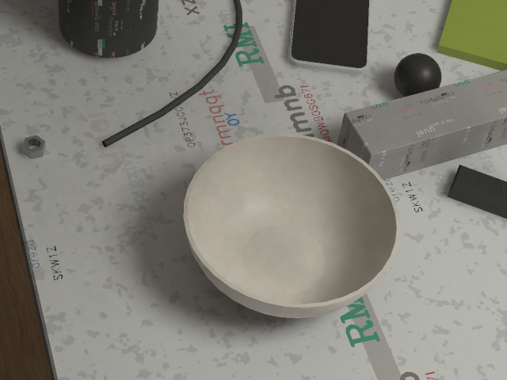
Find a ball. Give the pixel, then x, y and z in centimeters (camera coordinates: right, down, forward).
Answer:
[417,74], at (13.5, -9.5, 99.3)

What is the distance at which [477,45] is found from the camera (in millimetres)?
1060

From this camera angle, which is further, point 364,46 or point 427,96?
point 364,46

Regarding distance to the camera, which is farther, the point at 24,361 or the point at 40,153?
the point at 24,361

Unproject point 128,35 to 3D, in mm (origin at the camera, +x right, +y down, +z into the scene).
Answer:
(-103, -128, 997)

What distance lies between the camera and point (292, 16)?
1064 mm

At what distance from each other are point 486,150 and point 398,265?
0.482 ft

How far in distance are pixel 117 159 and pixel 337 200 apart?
0.581 feet

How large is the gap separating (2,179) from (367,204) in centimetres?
133.0

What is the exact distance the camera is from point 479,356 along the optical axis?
34.20 inches

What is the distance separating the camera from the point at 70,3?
97.8 centimetres

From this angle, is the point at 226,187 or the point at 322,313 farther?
the point at 226,187

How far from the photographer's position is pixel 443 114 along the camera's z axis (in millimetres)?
962

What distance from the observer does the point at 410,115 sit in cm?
95.8

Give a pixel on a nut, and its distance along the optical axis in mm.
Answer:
[31,142], 948 mm

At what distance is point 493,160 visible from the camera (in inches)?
38.95

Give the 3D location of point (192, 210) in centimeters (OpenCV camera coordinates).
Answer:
(-4.4, 1.5, 87.4)

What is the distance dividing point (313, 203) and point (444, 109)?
0.137 meters

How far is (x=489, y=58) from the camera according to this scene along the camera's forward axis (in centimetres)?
105.1
